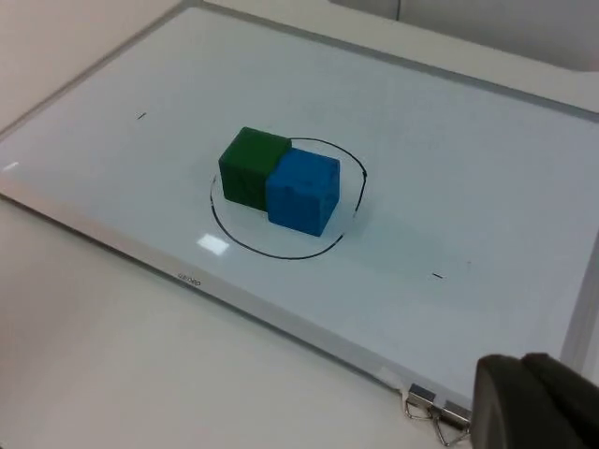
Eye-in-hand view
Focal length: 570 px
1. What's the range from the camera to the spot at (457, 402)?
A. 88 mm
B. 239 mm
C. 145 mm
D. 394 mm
D
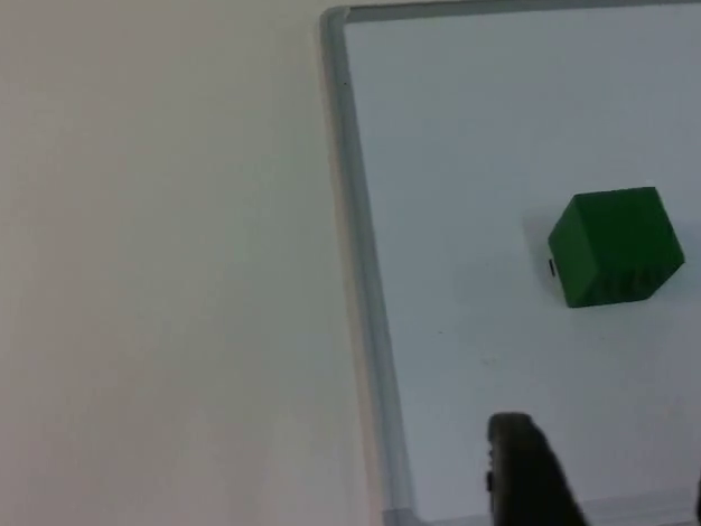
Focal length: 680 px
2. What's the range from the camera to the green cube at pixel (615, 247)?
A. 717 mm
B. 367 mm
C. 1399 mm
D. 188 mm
B
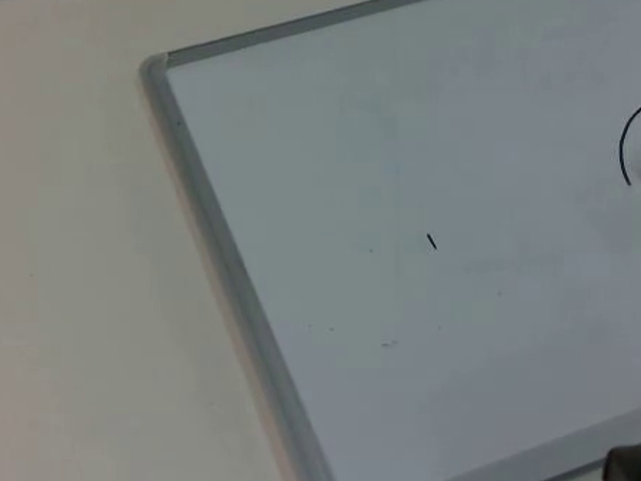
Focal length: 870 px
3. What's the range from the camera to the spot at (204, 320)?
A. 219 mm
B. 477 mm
B
